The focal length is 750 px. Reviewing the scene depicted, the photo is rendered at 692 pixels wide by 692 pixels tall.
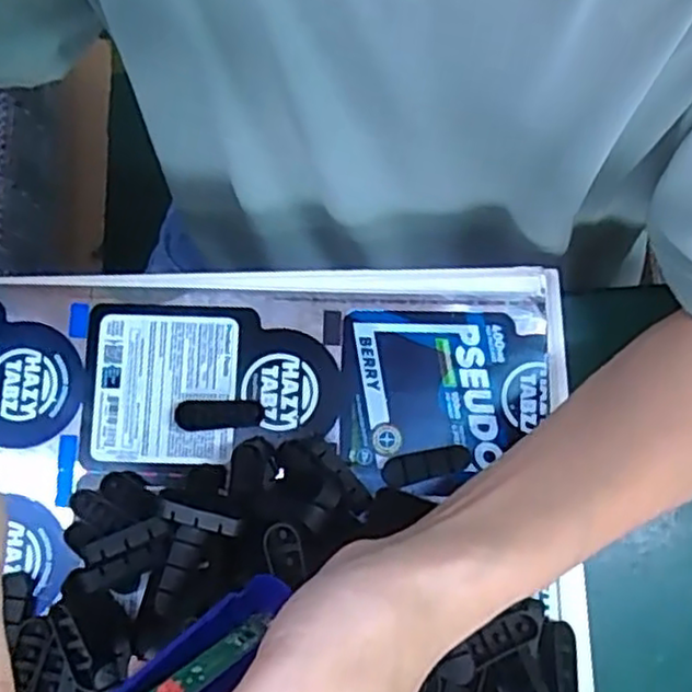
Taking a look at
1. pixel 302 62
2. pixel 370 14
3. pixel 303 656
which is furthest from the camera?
pixel 302 62

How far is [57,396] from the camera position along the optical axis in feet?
1.40

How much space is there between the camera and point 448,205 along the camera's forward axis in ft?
1.45

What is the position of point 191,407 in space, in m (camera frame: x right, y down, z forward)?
(-0.086, 0.034, 0.417)

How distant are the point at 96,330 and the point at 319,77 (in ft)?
0.63

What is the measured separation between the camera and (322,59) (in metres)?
0.34

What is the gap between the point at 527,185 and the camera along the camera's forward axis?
39.9cm

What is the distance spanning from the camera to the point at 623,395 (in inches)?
12.65

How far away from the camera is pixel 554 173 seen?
0.38 meters

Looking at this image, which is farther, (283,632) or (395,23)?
(395,23)

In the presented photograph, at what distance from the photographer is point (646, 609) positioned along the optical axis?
16.17 inches

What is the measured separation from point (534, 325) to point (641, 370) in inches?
3.90

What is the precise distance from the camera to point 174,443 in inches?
16.55

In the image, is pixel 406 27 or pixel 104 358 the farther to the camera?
pixel 104 358

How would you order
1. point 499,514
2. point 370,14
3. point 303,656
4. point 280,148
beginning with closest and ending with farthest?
1. point 303,656
2. point 499,514
3. point 370,14
4. point 280,148

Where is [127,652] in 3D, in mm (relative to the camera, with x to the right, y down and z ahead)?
(-106, 149, 365)

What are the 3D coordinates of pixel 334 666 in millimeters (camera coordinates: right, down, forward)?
(-3, 94, 221)

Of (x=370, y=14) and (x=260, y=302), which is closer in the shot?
(x=370, y=14)

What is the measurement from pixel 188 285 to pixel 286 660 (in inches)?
10.37

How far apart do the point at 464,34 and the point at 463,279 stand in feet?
0.52

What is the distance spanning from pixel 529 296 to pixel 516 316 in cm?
1.5

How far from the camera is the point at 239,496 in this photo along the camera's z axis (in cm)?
39.0

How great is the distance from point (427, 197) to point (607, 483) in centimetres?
21.2
